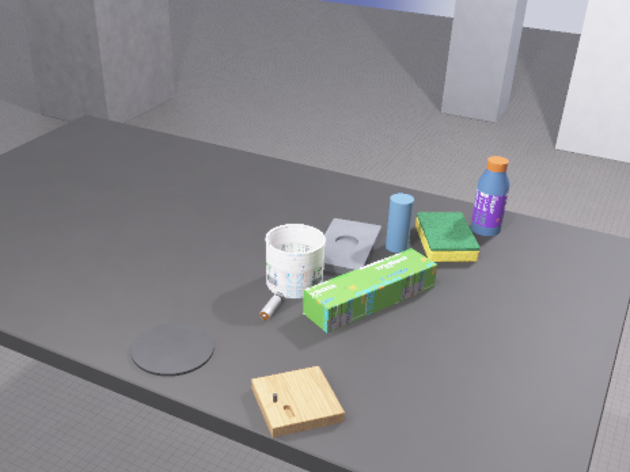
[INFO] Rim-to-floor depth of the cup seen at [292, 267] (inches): 2.7 inches
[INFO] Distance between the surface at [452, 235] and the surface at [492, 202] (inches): 3.3 inches
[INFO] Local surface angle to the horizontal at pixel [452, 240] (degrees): 1°
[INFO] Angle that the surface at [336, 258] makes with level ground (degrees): 2°
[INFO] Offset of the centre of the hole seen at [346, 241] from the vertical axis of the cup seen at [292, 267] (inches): 4.9 inches
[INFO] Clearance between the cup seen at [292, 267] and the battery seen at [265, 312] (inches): 0.4 inches
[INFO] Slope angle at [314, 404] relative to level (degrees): 0°
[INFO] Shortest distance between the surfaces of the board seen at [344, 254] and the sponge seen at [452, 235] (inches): 2.3 inches
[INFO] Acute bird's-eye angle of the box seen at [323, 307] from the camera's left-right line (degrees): 37°
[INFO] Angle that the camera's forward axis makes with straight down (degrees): 60°
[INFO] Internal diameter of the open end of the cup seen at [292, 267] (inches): 3.0 inches
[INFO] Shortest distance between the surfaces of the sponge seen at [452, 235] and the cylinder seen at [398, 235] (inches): 0.9 inches
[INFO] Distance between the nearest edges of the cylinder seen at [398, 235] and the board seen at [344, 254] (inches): 0.6 inches
